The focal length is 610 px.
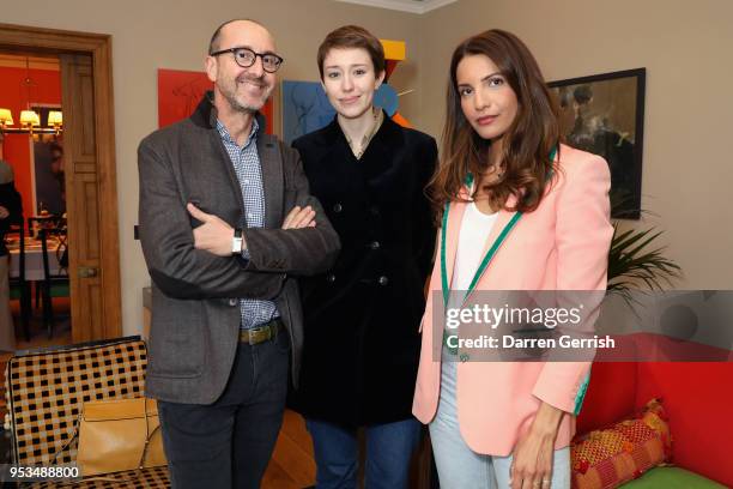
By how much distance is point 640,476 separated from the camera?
6.72ft

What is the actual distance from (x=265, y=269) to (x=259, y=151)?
1.14 ft

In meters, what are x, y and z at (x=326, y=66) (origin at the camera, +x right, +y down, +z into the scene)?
(-0.11, -0.48, 1.65)

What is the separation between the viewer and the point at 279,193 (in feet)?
5.28

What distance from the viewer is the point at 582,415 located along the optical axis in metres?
2.15

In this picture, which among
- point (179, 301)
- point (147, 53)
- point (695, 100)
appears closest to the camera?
point (179, 301)

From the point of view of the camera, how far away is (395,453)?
5.69 ft

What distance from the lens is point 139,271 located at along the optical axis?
3.98 meters

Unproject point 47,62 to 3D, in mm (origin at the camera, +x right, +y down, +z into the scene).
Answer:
(-3880, -2206, 7465)

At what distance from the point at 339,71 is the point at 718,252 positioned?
2.12m

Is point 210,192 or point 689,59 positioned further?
point 689,59

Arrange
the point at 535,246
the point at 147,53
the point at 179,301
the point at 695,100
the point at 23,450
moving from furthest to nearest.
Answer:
1. the point at 147,53
2. the point at 695,100
3. the point at 23,450
4. the point at 179,301
5. the point at 535,246

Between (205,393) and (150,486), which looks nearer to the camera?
(205,393)

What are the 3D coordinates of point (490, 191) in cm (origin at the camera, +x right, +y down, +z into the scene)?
(27, -11, 132)

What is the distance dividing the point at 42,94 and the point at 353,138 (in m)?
7.36

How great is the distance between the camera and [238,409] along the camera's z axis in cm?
156

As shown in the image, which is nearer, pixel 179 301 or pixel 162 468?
pixel 179 301

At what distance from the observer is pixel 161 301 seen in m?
1.47

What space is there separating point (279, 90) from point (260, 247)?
3.02m

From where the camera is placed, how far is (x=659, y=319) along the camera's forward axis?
3076mm

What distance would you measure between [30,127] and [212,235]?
22.0ft

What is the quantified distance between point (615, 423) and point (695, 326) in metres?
1.02

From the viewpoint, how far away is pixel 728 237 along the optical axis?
109 inches
